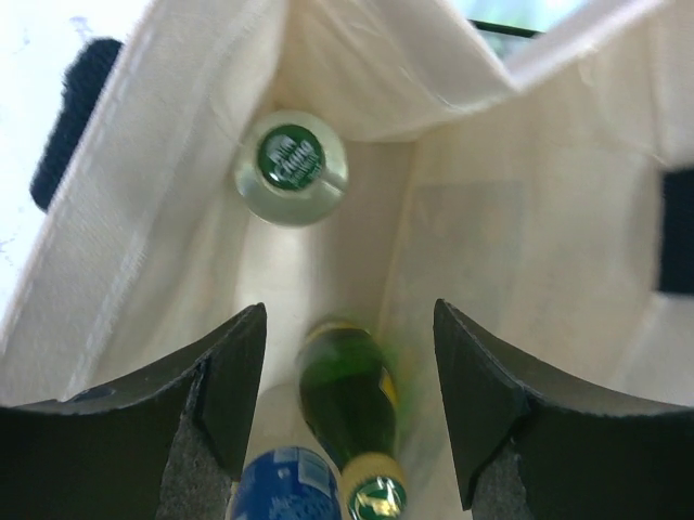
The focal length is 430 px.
The distance separating the canvas bag @ (488, 218) from the fingertips is 12 centimeters.
Along the gripper's pointing direction, the green bottle @ (349, 401) lies ahead of the fingertips by 1 centimeter.
